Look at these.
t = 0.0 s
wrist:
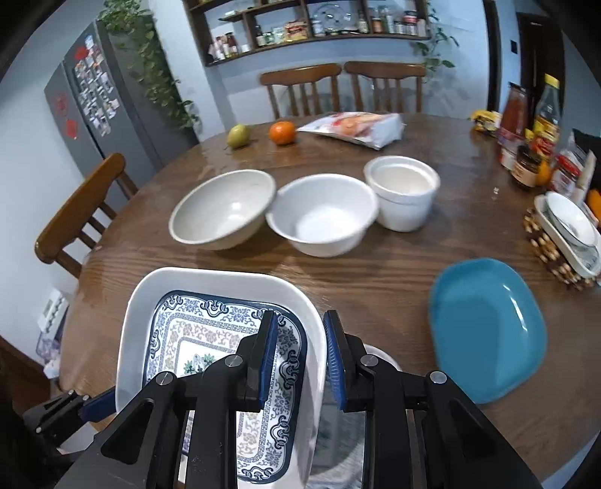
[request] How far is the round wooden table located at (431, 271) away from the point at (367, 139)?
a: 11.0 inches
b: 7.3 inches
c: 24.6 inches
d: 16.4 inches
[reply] a
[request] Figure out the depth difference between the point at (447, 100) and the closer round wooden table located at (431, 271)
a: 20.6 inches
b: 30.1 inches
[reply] b
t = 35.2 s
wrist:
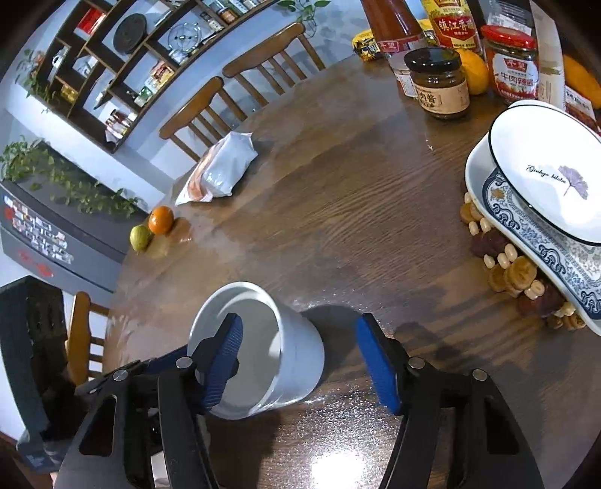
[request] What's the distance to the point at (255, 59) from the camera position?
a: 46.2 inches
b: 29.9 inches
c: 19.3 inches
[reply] b
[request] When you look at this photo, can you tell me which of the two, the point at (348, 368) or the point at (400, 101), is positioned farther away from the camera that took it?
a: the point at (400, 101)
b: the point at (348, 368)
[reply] a
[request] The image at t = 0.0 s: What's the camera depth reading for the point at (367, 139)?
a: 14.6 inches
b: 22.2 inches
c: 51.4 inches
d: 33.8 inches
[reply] a
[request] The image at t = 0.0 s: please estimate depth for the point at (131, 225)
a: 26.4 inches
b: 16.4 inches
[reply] b
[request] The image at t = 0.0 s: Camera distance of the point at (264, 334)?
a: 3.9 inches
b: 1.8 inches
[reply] a
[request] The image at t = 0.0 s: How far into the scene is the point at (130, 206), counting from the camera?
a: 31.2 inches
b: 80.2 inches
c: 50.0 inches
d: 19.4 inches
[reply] d
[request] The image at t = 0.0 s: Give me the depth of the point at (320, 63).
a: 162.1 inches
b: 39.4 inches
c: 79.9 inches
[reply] b
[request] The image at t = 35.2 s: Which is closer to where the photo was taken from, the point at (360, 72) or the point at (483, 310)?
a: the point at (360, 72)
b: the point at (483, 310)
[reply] b
